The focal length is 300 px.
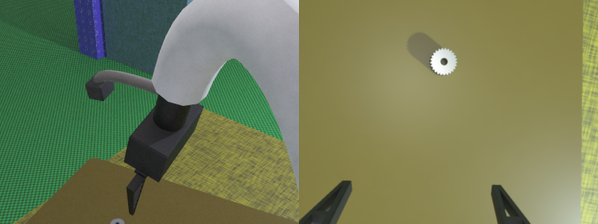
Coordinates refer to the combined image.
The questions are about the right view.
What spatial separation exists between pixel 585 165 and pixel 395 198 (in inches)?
8.76

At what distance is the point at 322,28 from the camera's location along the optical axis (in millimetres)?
295

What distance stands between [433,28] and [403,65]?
0.050 meters

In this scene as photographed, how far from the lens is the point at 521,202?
0.343 meters

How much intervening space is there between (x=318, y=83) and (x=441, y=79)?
125 mm

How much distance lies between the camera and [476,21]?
320mm

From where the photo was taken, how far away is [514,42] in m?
0.328

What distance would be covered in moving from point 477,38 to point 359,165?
0.598ft

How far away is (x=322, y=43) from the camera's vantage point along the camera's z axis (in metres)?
0.295

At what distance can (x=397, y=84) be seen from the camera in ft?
1.019

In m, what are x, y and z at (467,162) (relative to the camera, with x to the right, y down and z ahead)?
(0.021, 0.055, 0.329)

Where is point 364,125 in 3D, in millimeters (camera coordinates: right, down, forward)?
(-87, 14, 308)

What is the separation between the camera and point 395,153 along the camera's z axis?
31.5cm

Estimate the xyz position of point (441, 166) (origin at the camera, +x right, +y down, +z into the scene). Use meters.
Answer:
(-0.008, 0.059, 0.325)

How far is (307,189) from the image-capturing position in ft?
0.994

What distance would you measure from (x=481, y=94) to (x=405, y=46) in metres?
0.095

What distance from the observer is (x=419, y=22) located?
31.0cm
